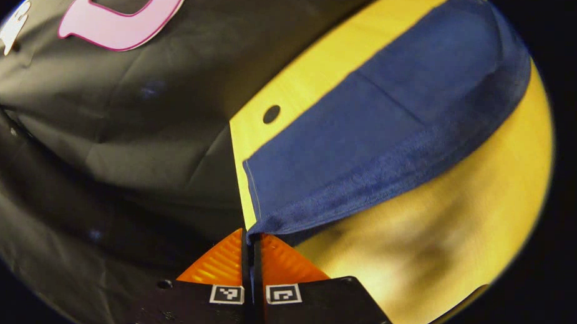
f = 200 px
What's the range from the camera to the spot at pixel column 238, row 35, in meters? It's roughly 0.384 m from the lens.
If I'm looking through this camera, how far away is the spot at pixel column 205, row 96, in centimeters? Roughly 47.9 cm from the viewpoint.
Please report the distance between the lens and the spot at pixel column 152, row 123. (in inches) The depth is 17.8 in.
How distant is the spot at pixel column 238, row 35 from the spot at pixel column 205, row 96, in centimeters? Approximately 20.9 cm.
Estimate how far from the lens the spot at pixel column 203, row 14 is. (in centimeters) Close to 30.1 cm.
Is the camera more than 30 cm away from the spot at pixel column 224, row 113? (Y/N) Y.
